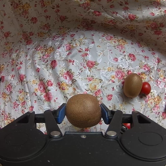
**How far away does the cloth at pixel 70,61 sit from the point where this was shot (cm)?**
About 25.2 cm.

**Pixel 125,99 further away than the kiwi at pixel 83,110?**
Yes.

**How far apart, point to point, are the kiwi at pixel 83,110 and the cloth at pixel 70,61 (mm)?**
About 167 mm.

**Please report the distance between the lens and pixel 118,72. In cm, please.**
About 23.9 cm.

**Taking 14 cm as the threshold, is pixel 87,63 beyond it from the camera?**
Yes.

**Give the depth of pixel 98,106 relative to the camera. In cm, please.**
About 12.8 cm.

